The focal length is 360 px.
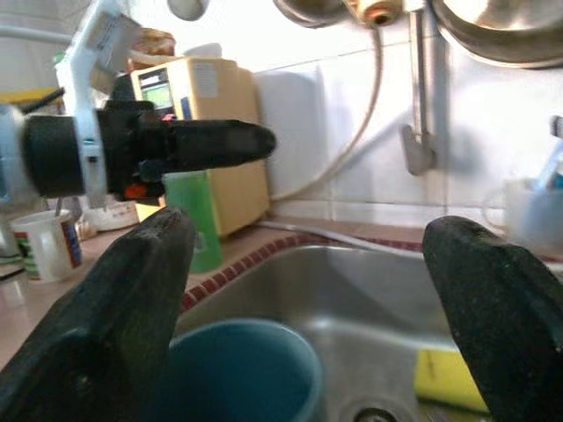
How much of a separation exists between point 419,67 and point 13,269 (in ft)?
2.32

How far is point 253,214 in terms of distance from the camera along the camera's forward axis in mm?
627

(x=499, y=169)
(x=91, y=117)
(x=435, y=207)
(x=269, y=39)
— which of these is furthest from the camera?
(x=269, y=39)

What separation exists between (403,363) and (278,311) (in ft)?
0.64

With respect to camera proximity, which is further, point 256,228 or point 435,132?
point 256,228

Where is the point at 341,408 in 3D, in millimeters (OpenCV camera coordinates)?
(74, 253, 438)

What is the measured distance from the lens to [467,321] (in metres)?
0.08

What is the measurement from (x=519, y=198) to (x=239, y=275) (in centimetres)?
36.5

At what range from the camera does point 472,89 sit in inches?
18.35

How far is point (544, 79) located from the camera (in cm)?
42.4

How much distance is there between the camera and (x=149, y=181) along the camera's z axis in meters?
0.20

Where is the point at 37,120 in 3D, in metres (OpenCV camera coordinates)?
(-0.121, -0.042, 0.174)

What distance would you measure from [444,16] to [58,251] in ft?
1.96

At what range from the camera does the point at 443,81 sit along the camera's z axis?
0.48m

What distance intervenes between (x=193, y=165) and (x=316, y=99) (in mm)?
433

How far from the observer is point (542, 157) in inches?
17.56

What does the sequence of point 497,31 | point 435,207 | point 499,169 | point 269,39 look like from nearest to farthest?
point 497,31, point 499,169, point 435,207, point 269,39

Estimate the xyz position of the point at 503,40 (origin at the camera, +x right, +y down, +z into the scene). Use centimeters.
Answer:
(24.6, -18.4, 39.2)

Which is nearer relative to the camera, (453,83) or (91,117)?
(91,117)

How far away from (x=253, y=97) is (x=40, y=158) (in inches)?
19.27

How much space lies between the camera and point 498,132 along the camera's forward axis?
1.521ft

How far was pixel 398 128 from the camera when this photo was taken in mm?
533

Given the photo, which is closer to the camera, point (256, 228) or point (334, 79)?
point (334, 79)
